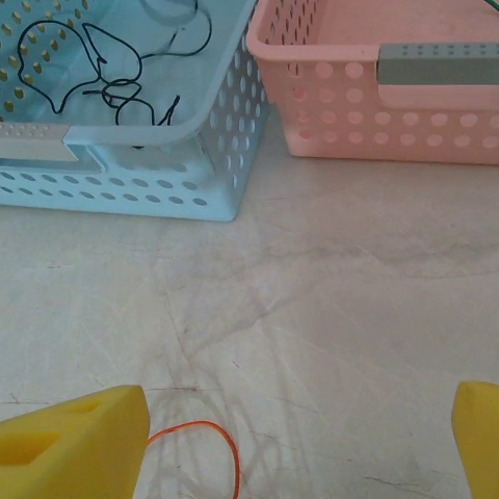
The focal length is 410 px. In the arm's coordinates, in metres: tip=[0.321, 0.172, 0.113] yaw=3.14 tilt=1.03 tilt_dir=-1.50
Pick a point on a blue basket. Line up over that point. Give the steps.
Blue basket: at (30, 156)
Where the gripper would land: (329, 455)
Error right in the picture ≈ -0.129 m
Error up in the picture ≈ 0.122 m
Picture right, in the arm's axes = (cos(yaw), sin(yaw)) = (cos(3.14), sin(3.14)) = (-1.000, 0.002)
Picture up, in the arm's axes = (-sin(yaw), cos(yaw)) = (-0.002, -1.000)
Move = error right * picture right + error up * picture up = -0.129 * (-1.000, 0.002) + 0.122 * (-0.002, -1.000) = (0.129, -0.122) m
Target = tip + move = (0.321, 0.172) + (0.129, -0.122) = (0.450, 0.050) m
Distance to move = sqrt(0.129^2 + (-0.122)^2) = 0.178 m
Already lined up (within 0.02 m)? 0.178 >= 0.02, so no
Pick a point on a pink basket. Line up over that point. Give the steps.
Pink basket: at (314, 47)
Where the gripper would land: (329, 455)
Error right in the picture ≈ 0.009 m, ignoring height (the point only appears left of the landing spot because of the viewpoint)
Error up in the picture ≈ 0.159 m
Picture right, in the arm's axes = (cos(yaw), sin(yaw)) = (cos(3.14), sin(3.14)) = (-1.000, 0.002)
Picture up, in the arm's axes = (-sin(yaw), cos(yaw)) = (-0.002, -1.000)
Move = error right * picture right + error up * picture up = 0.009 * (-1.000, 0.002) + 0.159 * (-0.002, -1.000) = (-0.009, -0.159) m
Target = tip + move = (0.321, 0.172) + (-0.009, -0.159) = (0.312, 0.013) m
Distance to move = sqrt((-0.009)^2 + (-0.159)^2) = 0.159 m
Already lined up (within 0.02 m)? 0.159 >= 0.02, so no
